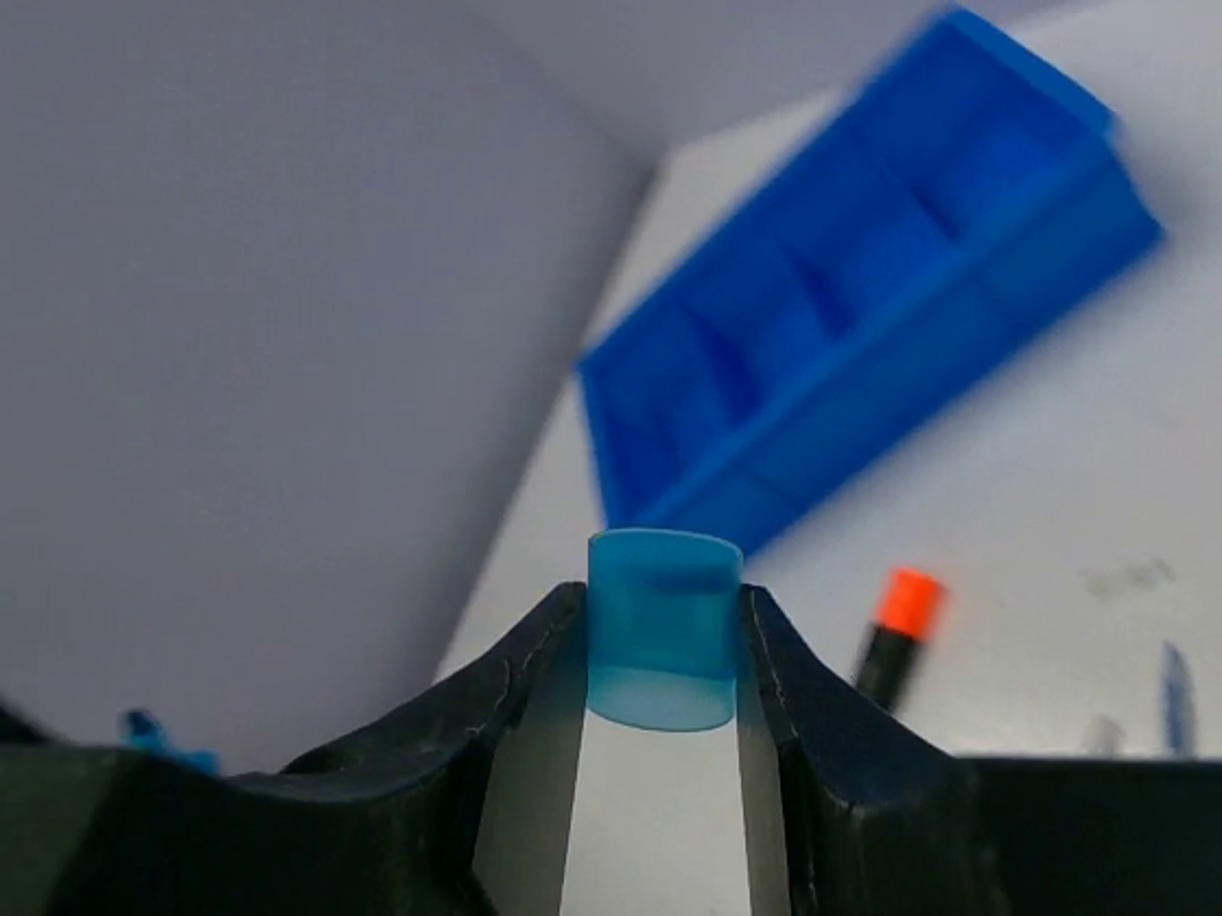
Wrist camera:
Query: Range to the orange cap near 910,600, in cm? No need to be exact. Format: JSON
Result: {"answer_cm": 44}
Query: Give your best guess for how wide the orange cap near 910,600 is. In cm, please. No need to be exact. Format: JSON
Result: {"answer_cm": 3}
